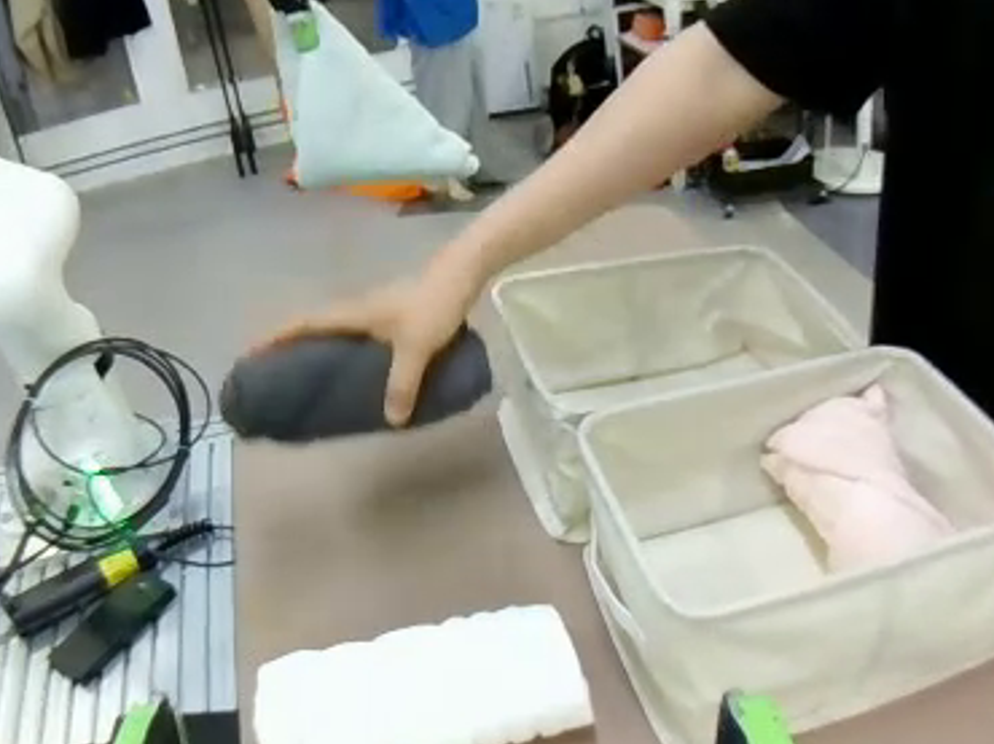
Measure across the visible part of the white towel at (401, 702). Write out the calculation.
Real size ≈ 21.2 cm
Edges: (259, 735), (579, 663)
Size in pixels = √((579 - 259)² + (735 - 663)²) = 328 px
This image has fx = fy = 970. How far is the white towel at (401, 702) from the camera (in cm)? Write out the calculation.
Depth = focal length × real size / size in pixels = 970 × 21.2 / 328 = 62.7 cm
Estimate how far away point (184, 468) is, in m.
1.184
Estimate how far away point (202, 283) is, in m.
3.356
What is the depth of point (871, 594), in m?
0.535
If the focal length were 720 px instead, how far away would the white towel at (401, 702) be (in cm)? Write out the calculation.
Depth = focal length × real size / size in pixels = 720 × 21.2 / 328 = 46.5 cm
